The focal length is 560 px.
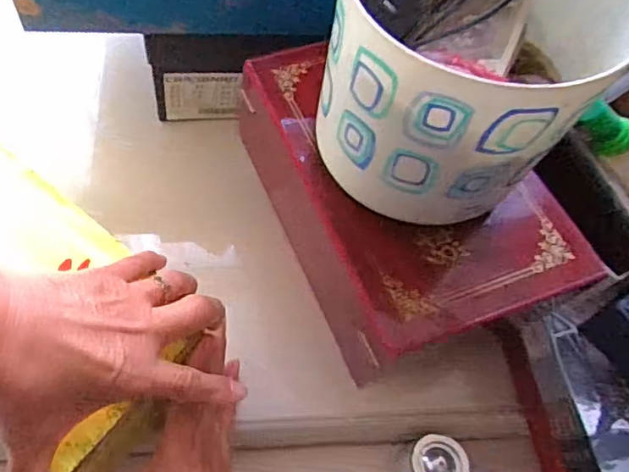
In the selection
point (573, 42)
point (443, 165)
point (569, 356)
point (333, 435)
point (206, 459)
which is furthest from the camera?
point (333, 435)

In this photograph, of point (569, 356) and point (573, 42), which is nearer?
point (573, 42)

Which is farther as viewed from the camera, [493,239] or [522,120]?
[493,239]

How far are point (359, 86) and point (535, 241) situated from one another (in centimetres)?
15.3

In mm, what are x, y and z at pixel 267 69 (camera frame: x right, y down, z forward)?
(-33, -113, 382)

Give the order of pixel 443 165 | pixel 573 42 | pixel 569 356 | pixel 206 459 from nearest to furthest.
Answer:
pixel 443 165 < pixel 573 42 < pixel 206 459 < pixel 569 356

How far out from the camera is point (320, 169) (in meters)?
0.340

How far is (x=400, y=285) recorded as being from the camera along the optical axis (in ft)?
1.050

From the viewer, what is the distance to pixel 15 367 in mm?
224

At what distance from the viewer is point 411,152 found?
0.272 metres

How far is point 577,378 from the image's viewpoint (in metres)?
0.392

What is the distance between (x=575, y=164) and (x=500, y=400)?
0.745 ft

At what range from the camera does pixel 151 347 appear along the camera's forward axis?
0.287 metres

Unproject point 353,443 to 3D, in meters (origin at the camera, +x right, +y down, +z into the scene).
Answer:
(0.029, 0.165, 0.456)

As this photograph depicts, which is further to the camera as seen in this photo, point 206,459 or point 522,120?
point 206,459

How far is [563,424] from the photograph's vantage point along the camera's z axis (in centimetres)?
40.1

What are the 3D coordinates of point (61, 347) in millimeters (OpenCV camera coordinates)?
(-116, 51, 242)

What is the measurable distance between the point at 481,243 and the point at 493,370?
218 mm

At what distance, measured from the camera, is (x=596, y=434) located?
1.239 feet

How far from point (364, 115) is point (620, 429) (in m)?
0.267

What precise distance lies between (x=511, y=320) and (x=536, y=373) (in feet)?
0.135

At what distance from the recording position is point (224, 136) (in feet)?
1.709

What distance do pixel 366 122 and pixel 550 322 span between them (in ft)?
0.727
